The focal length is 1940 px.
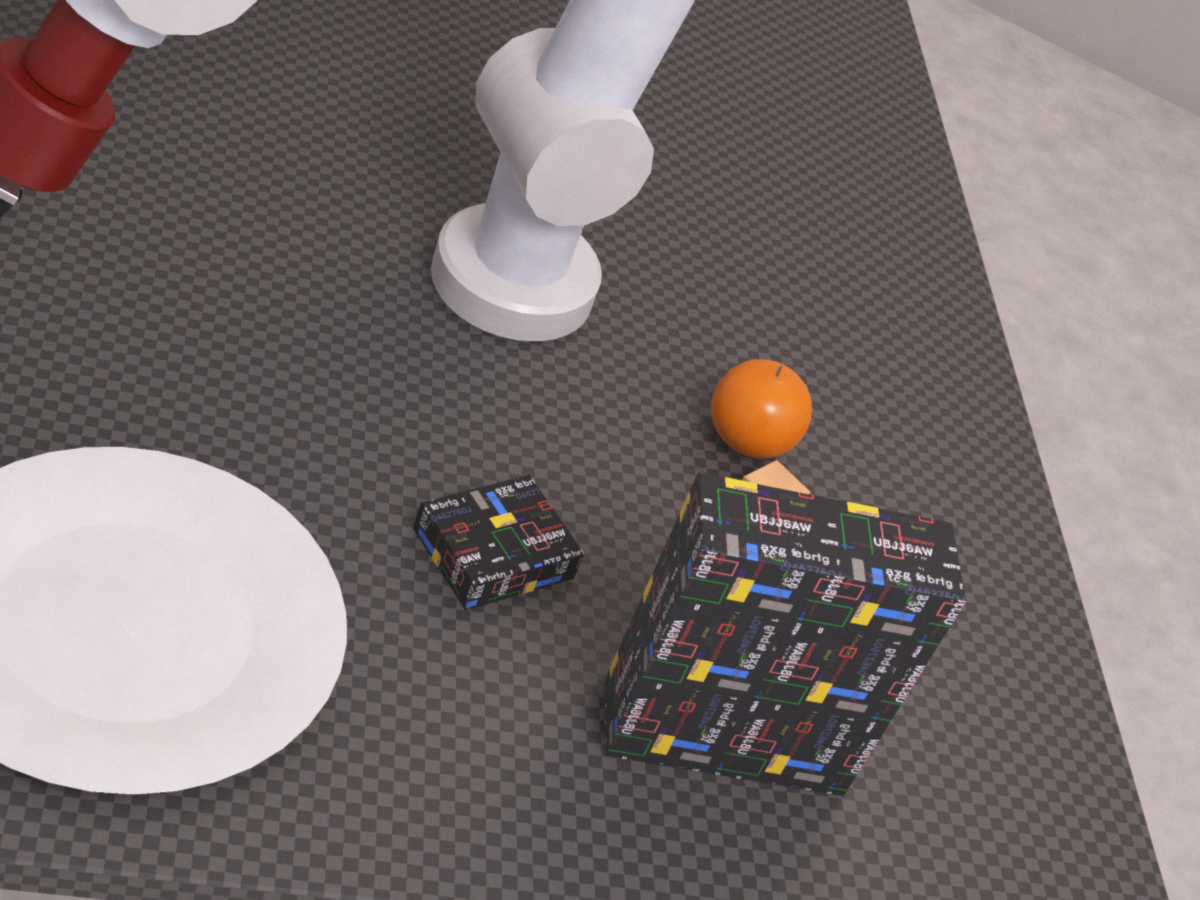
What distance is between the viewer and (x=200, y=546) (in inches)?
48.11

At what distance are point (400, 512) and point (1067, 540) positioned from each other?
1680 mm

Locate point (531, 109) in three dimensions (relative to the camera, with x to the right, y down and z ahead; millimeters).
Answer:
(-47, -236, 1341)

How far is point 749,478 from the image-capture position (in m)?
1.361

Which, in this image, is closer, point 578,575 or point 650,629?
point 650,629

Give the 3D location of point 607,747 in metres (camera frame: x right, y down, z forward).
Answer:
(0.005, 0.184, 1.197)

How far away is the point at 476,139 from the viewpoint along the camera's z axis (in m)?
1.612

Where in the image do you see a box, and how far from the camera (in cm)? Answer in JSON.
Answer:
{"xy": [497, 541], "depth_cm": 126.3}

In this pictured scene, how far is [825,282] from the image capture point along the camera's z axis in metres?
1.607

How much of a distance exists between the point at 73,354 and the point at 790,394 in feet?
1.642

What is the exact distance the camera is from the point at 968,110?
353.0 cm

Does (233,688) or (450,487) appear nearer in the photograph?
(233,688)

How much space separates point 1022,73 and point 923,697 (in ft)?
8.522

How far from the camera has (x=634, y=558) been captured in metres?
1.325

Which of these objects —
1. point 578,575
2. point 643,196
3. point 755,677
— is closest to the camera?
point 755,677

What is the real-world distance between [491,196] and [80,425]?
0.346m

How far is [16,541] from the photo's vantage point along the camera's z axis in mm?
1182

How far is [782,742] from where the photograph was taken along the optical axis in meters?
1.189
